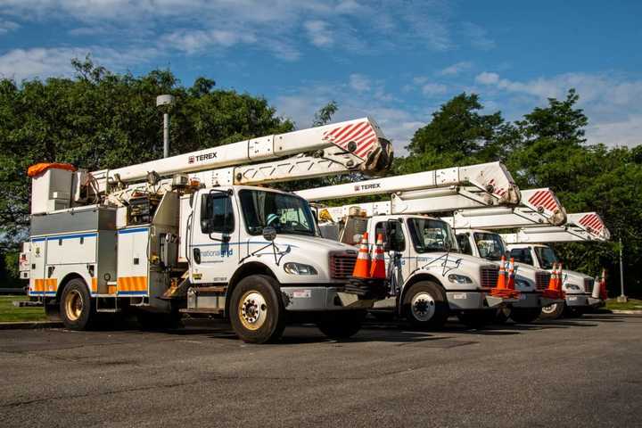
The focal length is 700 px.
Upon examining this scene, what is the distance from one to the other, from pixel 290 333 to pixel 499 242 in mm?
7670

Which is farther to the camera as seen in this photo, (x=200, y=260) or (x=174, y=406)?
(x=200, y=260)

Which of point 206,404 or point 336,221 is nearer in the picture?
point 206,404

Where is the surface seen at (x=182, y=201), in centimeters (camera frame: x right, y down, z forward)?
(-255, -24, 1293)

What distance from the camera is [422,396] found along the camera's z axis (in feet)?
20.6

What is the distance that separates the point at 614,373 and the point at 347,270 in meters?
4.45

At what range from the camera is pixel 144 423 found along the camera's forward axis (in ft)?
17.1

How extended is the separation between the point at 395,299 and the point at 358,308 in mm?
3576

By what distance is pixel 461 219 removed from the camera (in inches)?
816

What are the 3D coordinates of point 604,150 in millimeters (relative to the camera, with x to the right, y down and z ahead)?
(15633, -3510, 38719)

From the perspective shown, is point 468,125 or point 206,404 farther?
point 468,125

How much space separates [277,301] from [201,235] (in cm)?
229

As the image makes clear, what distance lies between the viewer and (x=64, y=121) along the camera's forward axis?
27406 millimetres

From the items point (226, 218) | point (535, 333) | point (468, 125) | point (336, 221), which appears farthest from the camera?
point (468, 125)

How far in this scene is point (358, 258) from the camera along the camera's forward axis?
10977 millimetres

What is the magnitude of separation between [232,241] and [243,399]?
5.62m

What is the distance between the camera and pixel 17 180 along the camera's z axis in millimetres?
25703

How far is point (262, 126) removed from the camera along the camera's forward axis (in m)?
31.8

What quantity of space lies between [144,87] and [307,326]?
1785 cm

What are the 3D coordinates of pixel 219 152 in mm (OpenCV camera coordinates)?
(-2007, -1211, 13945)

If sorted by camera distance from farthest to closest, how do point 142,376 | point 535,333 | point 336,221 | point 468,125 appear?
point 468,125, point 336,221, point 535,333, point 142,376

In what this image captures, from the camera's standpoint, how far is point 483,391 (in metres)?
6.50

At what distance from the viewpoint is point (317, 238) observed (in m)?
11.7
